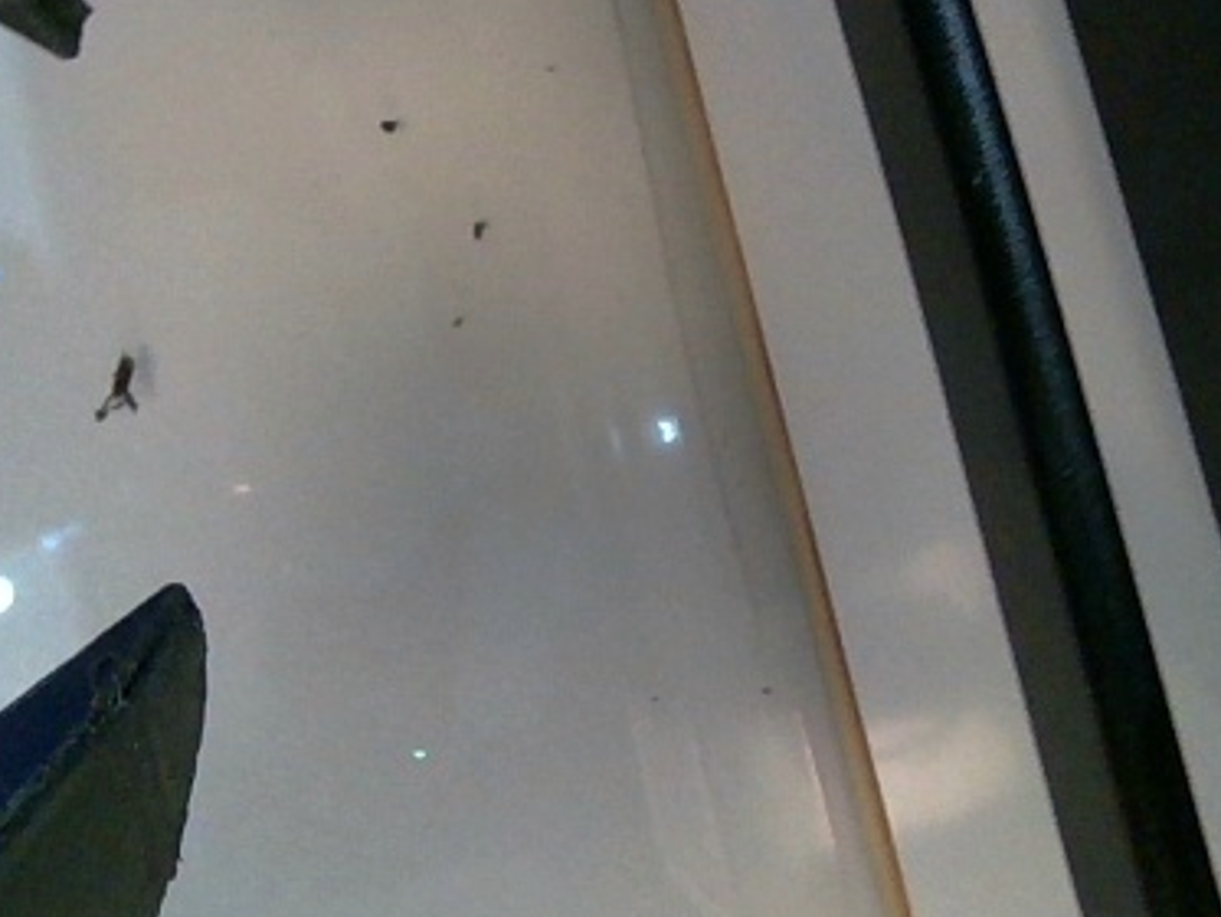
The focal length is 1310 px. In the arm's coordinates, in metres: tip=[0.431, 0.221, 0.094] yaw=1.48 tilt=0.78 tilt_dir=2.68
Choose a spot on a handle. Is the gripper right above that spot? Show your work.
Handle: pixel (990, 266)
Going straight down, the gripper lands at: (370, 608)
Offset right in the image ≈ 0.018 m
Offset up in the image ≈ 0.029 m
Image right, in the arm's axes = (cos(yaw), sin(yaw)) = (cos(1.48), sin(1.48)) = (0.091, 0.996)
Image up, in the arm's axes = (-sin(yaw), cos(yaw)) = (-0.996, 0.091)
Move = offset right · image right + offset up · image up = 0.018 · (0.091, 0.996) + 0.029 · (-0.996, 0.091) = (-0.027, 0.021) m
Goal = tip + move = (0.431, 0.221) + (-0.027, 0.021) = (0.404, 0.242) m
Distance to move = √((-0.027)² + 0.021²) = 0.034 m
Lined up (within 0.02 m)? 0.034 ≥ 0.02, so no
